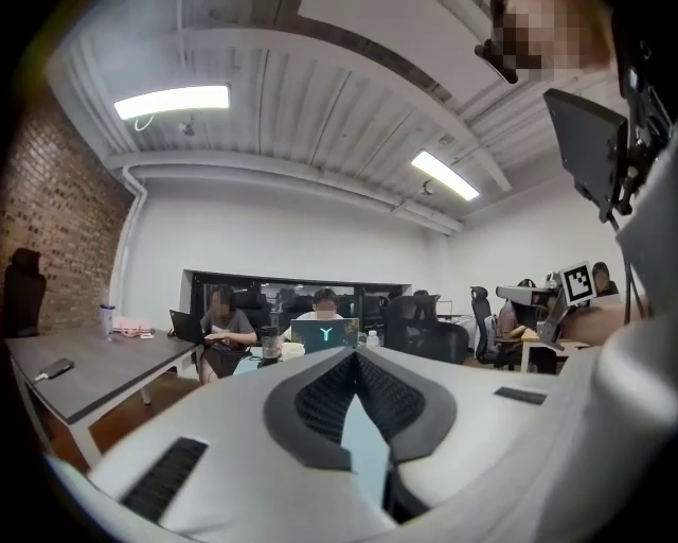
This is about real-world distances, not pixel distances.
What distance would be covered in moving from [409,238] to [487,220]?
1.475 metres

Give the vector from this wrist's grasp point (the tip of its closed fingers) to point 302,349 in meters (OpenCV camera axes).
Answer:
(-0.161, 0.240, 0.435)

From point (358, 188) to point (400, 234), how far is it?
1392 millimetres

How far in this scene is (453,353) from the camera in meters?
0.510

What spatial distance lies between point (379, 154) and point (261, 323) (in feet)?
8.091

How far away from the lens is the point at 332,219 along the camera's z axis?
2294 millimetres

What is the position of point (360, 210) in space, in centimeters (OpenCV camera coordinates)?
(27.4, -97.8, 251.8)

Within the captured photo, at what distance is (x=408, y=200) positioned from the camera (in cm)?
194.2

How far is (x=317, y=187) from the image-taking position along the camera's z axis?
1.754 meters

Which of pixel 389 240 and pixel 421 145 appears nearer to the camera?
pixel 421 145

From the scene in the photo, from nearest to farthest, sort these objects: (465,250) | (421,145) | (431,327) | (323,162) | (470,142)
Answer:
(431,327) < (470,142) < (421,145) < (323,162) < (465,250)

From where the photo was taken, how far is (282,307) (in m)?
1.998

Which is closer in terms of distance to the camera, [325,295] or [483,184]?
[325,295]

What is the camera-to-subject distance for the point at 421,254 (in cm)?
295.7

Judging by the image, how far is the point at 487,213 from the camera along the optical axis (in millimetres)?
2161

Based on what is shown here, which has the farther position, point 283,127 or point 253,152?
point 253,152

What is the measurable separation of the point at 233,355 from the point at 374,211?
2730mm

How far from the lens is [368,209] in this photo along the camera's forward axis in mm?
2587

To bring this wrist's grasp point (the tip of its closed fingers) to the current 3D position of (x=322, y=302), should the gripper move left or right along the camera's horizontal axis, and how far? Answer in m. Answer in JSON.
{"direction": "left", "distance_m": 0.168}

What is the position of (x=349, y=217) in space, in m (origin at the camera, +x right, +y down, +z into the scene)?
(0.079, -0.811, 2.409)

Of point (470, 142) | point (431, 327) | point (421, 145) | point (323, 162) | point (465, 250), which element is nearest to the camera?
point (431, 327)

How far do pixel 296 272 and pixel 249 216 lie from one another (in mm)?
954

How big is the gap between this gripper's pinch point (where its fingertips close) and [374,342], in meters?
0.747

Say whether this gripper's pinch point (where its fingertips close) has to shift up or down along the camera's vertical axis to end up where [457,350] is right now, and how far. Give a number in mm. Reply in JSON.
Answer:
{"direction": "down", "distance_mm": 258}

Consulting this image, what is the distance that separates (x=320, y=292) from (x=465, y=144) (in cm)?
206.1

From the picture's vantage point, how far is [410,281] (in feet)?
8.973

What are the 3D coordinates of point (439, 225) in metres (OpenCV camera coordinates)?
(1.705, -0.804, 2.570)
